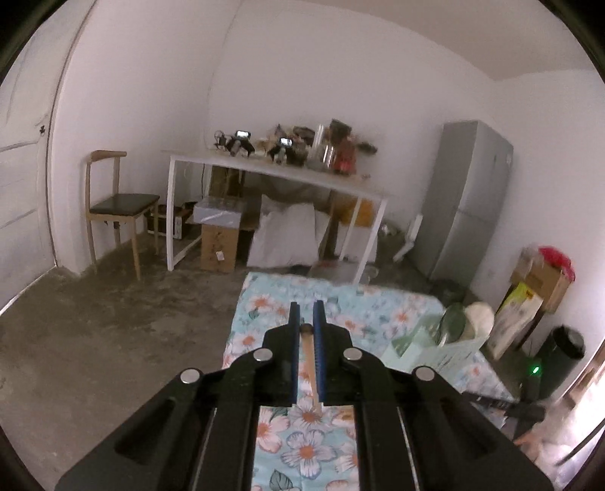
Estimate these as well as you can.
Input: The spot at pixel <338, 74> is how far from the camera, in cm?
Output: 183.3 cm
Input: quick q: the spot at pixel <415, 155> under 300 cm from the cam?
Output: yes
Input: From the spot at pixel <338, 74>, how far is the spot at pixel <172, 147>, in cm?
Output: 180.2 cm
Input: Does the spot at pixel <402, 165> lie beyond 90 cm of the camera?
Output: yes
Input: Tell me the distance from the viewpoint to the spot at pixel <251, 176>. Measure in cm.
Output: 211.0 cm
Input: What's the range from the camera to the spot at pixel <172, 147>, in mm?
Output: 1753 mm
